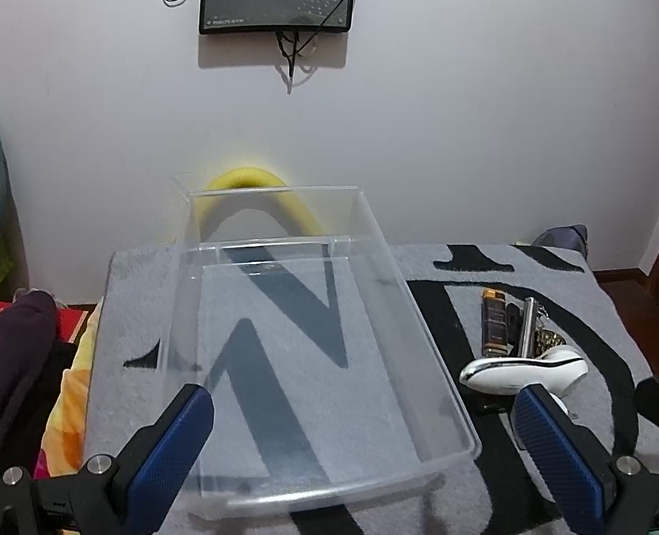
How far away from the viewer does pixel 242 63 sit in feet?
2.917

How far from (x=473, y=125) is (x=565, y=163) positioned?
1.599 ft

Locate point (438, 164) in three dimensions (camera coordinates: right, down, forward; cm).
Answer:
(36.0, -34.9, 114.7)

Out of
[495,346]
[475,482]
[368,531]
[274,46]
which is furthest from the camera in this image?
[274,46]

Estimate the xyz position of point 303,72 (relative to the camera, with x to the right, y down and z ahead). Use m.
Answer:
(-0.085, -0.556, 0.931)

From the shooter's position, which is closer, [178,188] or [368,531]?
[368,531]

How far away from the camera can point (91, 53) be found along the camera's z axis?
2.499 feet

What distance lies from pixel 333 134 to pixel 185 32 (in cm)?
55.2

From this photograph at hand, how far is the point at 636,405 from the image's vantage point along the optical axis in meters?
0.109

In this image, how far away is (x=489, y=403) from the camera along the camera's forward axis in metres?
0.240

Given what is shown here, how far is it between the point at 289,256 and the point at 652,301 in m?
2.273

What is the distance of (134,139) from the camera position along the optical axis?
37.16 inches

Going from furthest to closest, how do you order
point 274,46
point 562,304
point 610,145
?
point 610,145, point 274,46, point 562,304

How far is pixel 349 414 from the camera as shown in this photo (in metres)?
0.243

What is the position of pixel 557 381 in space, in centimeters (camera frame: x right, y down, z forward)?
(17.5, 8.8, 23.0)

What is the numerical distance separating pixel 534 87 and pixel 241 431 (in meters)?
1.334

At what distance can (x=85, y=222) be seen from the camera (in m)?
1.047

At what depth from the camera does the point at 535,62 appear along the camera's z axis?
961mm

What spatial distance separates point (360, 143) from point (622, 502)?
112.1cm

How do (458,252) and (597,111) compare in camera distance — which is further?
(597,111)

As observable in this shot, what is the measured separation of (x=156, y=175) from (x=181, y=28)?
45.9cm

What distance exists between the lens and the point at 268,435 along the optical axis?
22.5cm

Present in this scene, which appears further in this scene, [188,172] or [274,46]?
[188,172]
